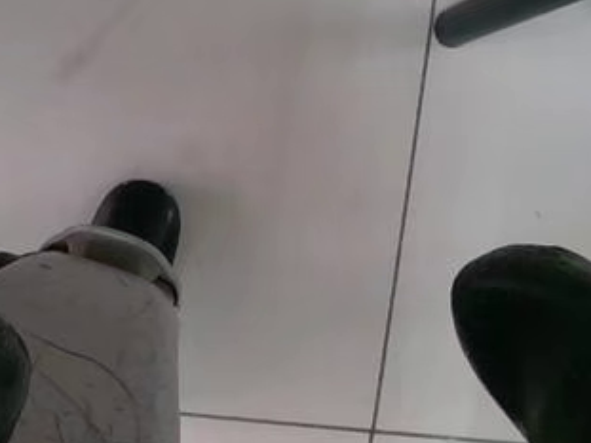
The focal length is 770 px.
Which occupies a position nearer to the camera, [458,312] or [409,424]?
[458,312]

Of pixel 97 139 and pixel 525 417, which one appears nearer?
pixel 525 417

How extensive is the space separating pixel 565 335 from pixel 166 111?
0.500 m

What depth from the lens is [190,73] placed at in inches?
22.22

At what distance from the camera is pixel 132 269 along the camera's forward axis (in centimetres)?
36.8

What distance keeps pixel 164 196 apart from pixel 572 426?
19.38 inches

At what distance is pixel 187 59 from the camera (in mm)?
563

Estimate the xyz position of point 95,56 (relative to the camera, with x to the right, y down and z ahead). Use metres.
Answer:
(-0.148, -0.123, 0.552)

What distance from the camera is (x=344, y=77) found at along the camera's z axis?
1.913ft

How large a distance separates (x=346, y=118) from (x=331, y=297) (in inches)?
5.31

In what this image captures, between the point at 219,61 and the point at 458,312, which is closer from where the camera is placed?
the point at 458,312

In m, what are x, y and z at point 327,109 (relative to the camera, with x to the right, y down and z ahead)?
(0.022, -0.083, 0.582)

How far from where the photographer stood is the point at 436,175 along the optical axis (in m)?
0.600

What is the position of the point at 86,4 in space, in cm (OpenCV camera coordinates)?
(-15.4, -16.0, 55.0)

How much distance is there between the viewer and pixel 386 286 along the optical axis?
0.598 m

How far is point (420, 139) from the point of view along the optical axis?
596mm

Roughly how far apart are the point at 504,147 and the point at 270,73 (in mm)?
186

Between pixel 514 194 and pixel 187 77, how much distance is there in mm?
263

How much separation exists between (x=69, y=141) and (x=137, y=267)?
0.209m

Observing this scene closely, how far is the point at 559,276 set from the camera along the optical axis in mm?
92

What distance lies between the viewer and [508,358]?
96mm
